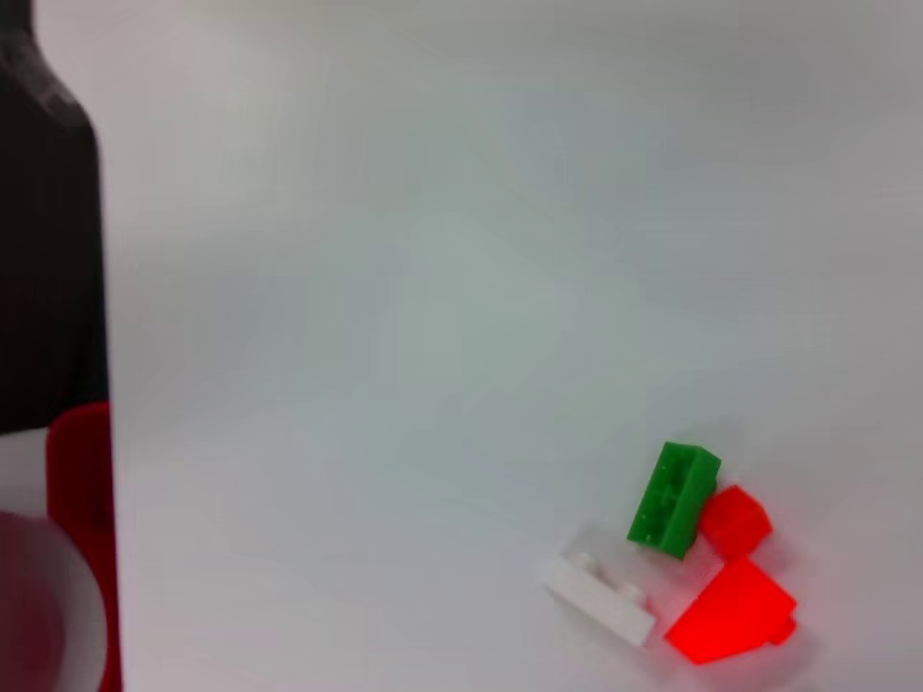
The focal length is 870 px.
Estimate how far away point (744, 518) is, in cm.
24.7
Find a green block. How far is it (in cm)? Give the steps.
Pixel: (684, 476)
Opposite edges: (656, 547), (696, 447)
Apparent span = sqrt((696 - 656)^2 + (547 - 447)^2) = 108 px
Actual span ≈ 3.1 cm
Depth = focal length * actual span / apparent span = 870 * 3.1 / 108 = 25.0 cm
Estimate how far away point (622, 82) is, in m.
0.30
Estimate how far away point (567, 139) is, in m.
0.30
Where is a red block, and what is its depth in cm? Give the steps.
Pixel: (742, 613)
Opposite edges: (701, 663), (773, 582)
Apparent span = sqrt((773 - 701)^2 + (663 - 582)^2) = 108 px
Actual span ≈ 3.0 cm
Depth = focal length * actual span / apparent span = 870 * 3.0 / 108 = 24.2 cm
